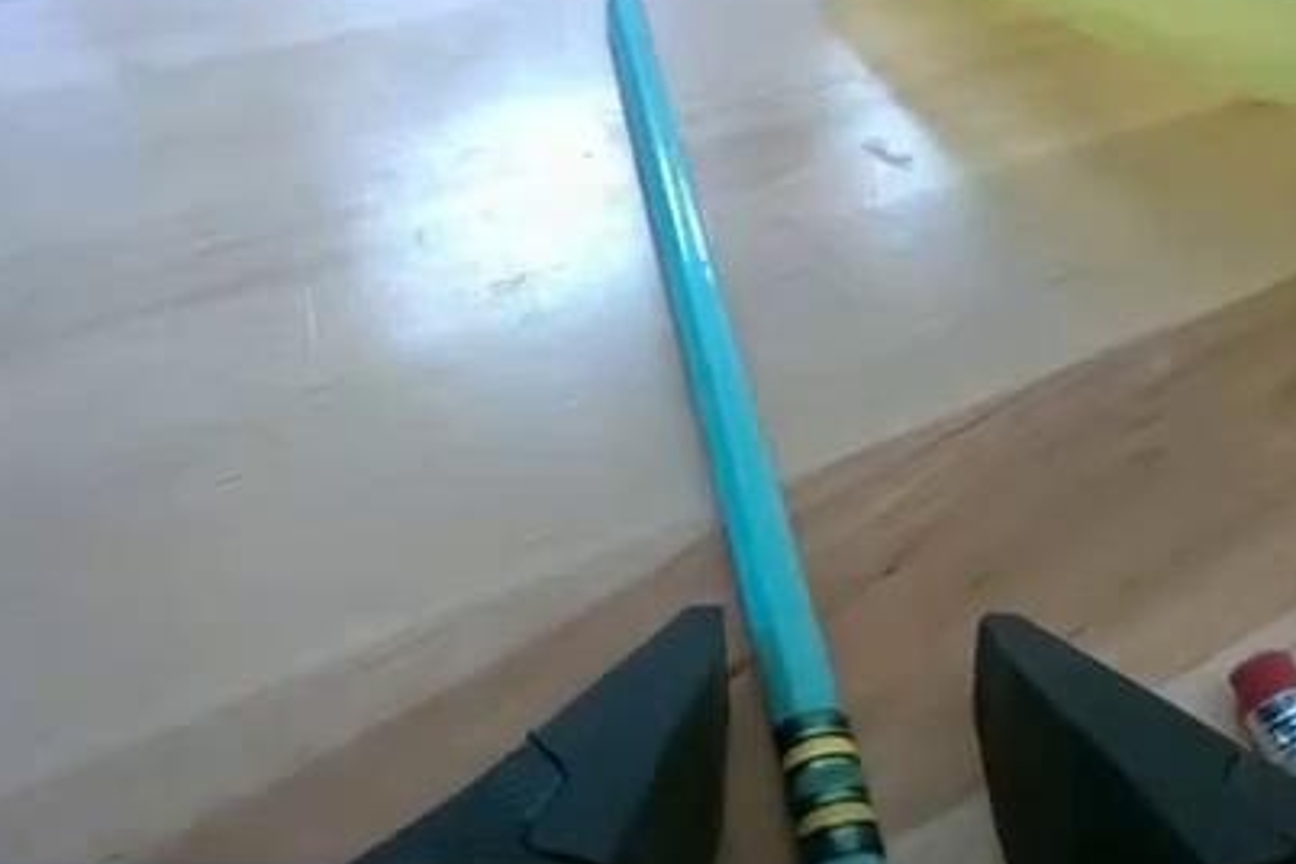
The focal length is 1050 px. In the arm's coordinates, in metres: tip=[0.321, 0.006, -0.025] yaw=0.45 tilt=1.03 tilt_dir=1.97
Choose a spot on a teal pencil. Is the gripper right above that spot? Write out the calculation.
Teal pencil: pixel (717, 430)
Where the gripper would land: (854, 698)
Offset right in the picture: about -0.017 m
Offset up in the picture: about 0.036 m
Picture right, in the arm's axes = (cos(yaw), sin(yaw)) = (cos(0.45), sin(0.45)) = (0.900, 0.435)
Picture up, in the arm's axes = (-sin(yaw), cos(yaw)) = (-0.435, 0.900)
Move = offset right * picture right + offset up * picture up = -0.017 * (0.900, 0.435) + 0.036 * (-0.435, 0.900) = (-0.031, 0.025) m
Target = tip + move = (0.321, 0.006) + (-0.031, 0.025) = (0.290, 0.031) m
Length of the move = sqrt((-0.031)^2 + 0.025^2) = 0.040 m
Lined up (within 0.02 m)? 0.040 >= 0.02, so no
